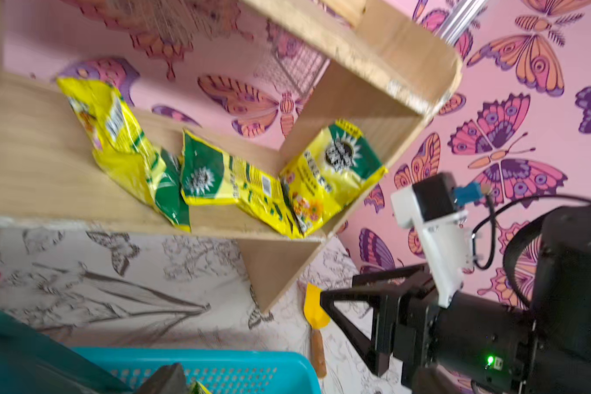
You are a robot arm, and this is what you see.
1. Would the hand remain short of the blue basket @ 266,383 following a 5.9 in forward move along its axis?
Yes
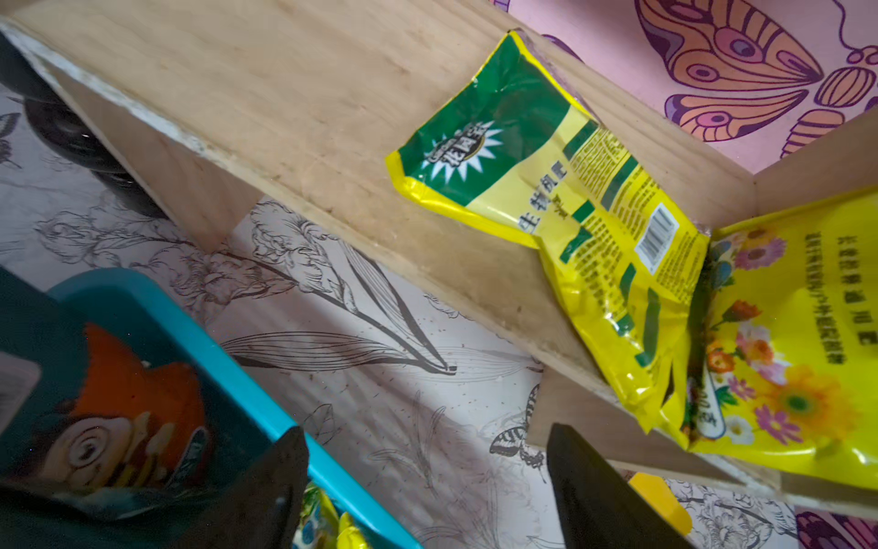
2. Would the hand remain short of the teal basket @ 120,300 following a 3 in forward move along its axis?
Yes
